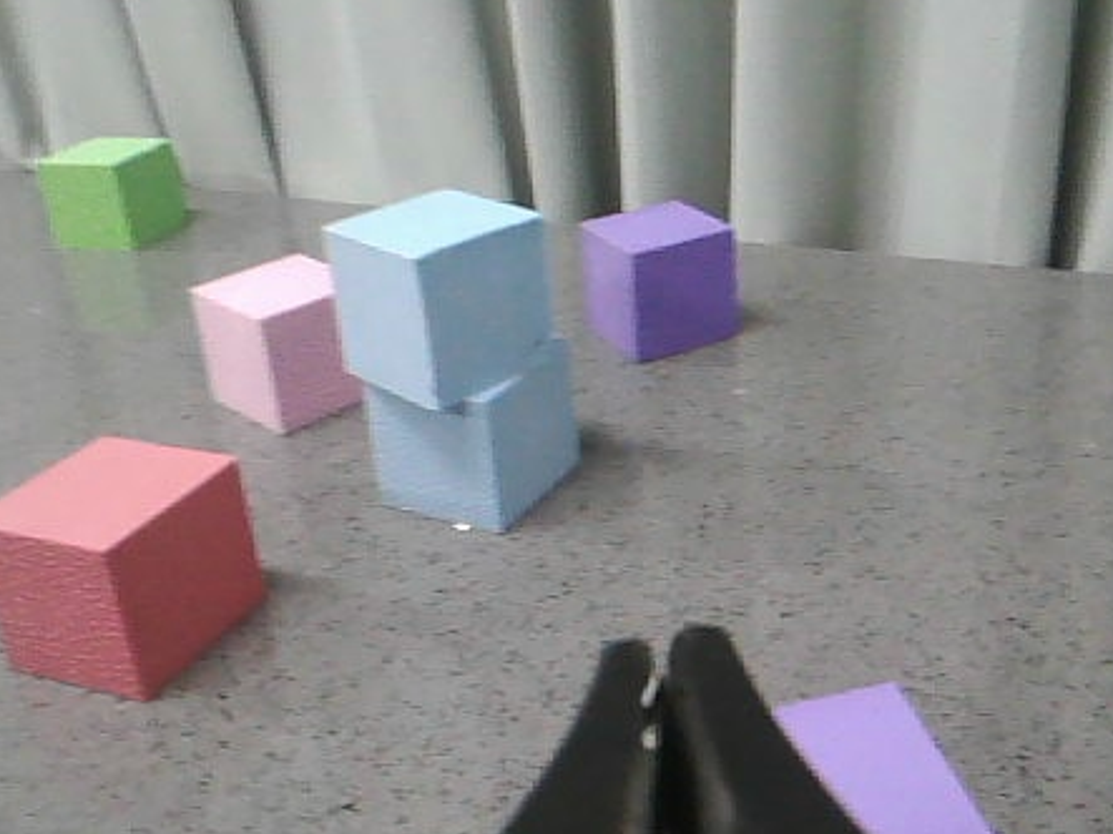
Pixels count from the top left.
<question>If the blue block at x=443, y=292 started tipping sideways toward the textured red cube at x=119, y=563, which side of the blue block at x=443, y=292, left or right as the camera sees it, would need a brace?</question>
<answer>left</answer>
<question>Which side edge of the image is the textured red cube at x=119, y=563 not close to, right or left?</question>
<answer>right</answer>
<question>From the camera's view, which of the two is not the rightmost: the green cube at x=114, y=192 or the blue block at x=443, y=292?</question>
<answer>the green cube</answer>
<question>If the camera image were flipped horizontally, on which side of the green cube at x=114, y=192 would the purple cube at x=659, y=262 appear, right or left?</question>
<answer>left</answer>
